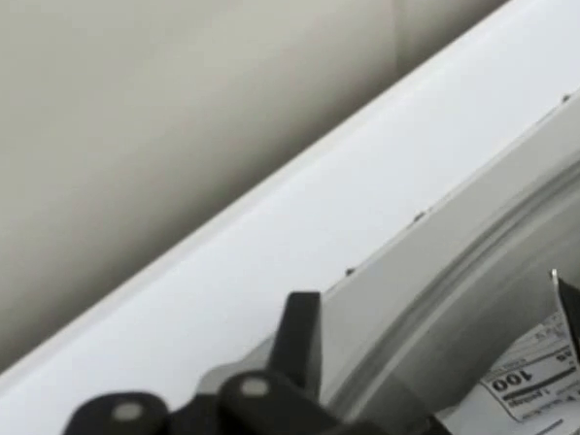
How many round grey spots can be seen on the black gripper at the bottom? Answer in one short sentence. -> There are two round grey spots on the gripper.
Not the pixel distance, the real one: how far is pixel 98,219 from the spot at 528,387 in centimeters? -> 16.4 cm
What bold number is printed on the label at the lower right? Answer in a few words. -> The number 100
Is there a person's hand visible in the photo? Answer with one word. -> No
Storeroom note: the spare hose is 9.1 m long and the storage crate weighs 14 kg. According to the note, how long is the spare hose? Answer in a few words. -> 9.1 m
